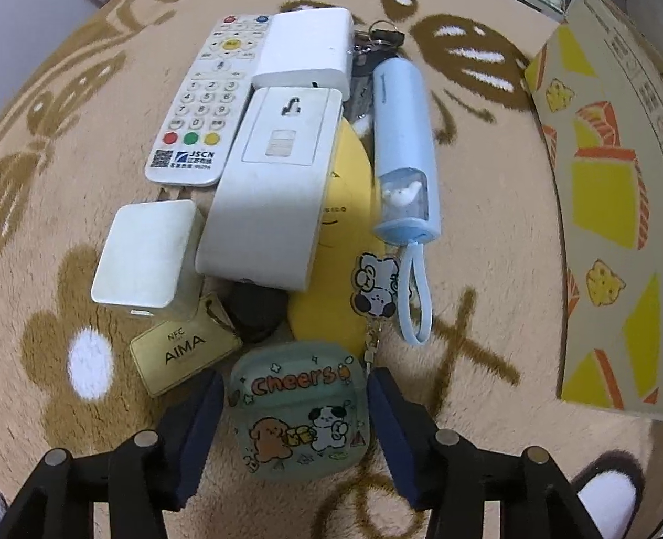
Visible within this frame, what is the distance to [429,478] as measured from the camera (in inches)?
2.54

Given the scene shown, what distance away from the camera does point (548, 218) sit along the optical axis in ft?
0.56

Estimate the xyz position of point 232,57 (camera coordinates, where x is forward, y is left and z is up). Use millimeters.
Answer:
(159, 55, 130)

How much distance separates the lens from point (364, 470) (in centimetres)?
12.9

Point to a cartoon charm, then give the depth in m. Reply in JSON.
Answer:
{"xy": [374, 283], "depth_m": 0.147}

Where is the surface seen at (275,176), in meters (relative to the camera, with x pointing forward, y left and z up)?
(0.140, 0.024, 0.042)

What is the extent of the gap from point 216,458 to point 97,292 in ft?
0.30

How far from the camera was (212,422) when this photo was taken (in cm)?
9.2

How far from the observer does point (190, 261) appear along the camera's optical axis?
12.7 cm

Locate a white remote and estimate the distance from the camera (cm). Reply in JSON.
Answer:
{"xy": [201, 102], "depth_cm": 14.9}

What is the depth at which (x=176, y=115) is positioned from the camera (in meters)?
0.15

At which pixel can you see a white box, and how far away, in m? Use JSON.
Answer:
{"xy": [306, 50], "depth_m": 0.149}

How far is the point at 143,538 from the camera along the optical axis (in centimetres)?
3.8

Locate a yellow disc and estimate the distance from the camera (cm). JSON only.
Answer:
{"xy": [342, 186], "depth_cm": 15.7}

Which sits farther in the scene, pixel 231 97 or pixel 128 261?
pixel 231 97

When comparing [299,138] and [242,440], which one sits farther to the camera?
[299,138]

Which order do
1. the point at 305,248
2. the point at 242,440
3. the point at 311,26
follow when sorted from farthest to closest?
the point at 311,26
the point at 305,248
the point at 242,440

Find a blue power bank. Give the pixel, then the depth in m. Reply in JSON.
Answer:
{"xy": [405, 149], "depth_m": 0.143}

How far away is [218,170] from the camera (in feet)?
0.46

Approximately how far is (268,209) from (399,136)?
0.07m

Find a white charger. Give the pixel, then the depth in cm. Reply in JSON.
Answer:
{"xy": [148, 260], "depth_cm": 12.0}

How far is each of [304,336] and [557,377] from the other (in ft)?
0.49

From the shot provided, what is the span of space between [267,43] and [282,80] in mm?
32
